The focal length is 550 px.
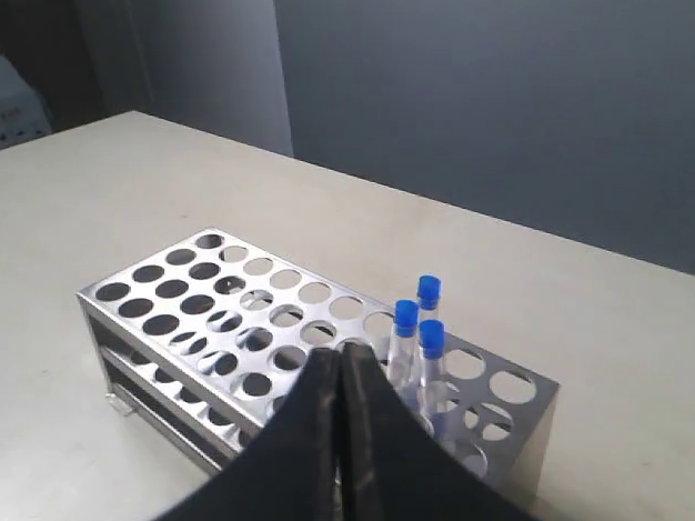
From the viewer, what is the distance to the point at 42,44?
61.95 inches

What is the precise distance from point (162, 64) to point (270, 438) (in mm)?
1580

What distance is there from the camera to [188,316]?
33.0 cm

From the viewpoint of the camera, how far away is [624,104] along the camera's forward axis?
744 mm

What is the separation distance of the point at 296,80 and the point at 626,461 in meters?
0.97

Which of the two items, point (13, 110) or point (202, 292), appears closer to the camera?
point (202, 292)

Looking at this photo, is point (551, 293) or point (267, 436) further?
point (551, 293)

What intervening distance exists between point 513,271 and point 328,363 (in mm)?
429

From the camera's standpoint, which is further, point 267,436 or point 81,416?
point 81,416

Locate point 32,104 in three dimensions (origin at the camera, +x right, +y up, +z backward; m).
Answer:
(-0.854, 0.423, -1.479)

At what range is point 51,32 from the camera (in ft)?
5.20

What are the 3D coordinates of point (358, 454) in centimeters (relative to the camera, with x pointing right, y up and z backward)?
(0.2, -2.8, -8.1)

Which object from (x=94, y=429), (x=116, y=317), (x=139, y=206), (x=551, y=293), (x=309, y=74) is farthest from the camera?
(x=309, y=74)

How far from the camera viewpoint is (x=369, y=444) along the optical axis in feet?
0.26

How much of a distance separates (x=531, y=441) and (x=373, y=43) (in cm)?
84.3

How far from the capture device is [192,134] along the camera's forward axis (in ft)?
2.78

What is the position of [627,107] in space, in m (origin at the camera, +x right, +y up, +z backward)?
(0.379, 0.208, -0.742)

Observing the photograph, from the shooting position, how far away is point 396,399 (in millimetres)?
94

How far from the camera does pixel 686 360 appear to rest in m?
0.41

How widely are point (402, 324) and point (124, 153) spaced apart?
0.66 metres

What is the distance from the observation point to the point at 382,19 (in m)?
0.92

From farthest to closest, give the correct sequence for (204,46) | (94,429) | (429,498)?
(204,46) → (94,429) → (429,498)

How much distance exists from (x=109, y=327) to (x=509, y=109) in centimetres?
70.7
